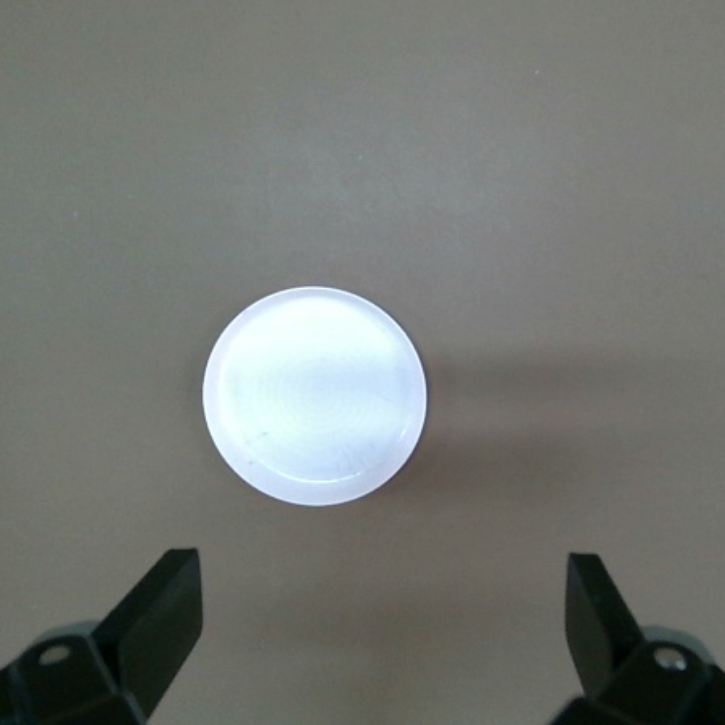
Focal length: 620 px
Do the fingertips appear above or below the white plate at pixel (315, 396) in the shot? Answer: below
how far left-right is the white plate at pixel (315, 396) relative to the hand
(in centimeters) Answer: left: 8.3 centimeters
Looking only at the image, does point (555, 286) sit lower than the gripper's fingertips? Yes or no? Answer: no
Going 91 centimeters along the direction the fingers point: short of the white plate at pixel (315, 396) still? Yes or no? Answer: no
